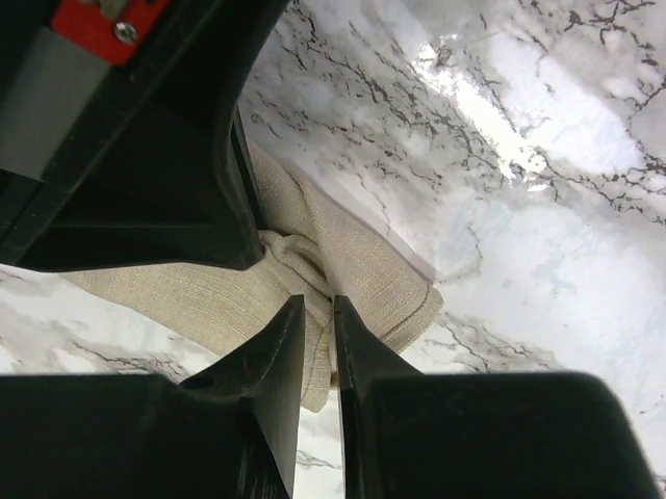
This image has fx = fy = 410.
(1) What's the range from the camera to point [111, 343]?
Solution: 207mm.
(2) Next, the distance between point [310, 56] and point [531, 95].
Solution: 80mm.
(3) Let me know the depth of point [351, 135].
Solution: 154mm.
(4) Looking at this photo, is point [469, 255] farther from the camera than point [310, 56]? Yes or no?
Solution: Yes.
